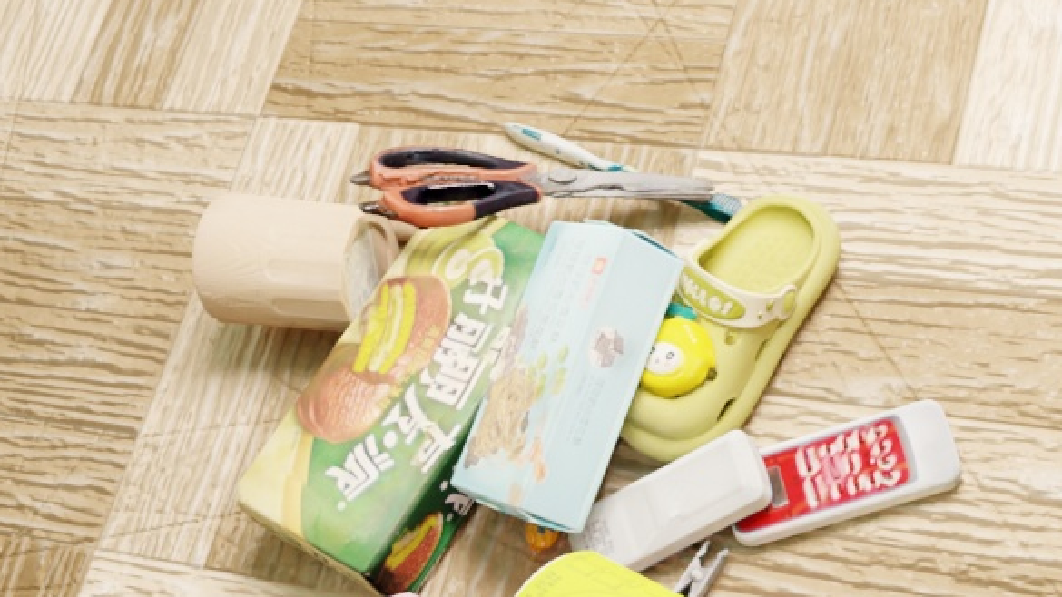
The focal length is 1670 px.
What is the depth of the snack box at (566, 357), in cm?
96.0
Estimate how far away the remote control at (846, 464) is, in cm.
95.6
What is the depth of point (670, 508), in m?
0.951
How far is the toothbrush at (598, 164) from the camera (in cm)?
107.9
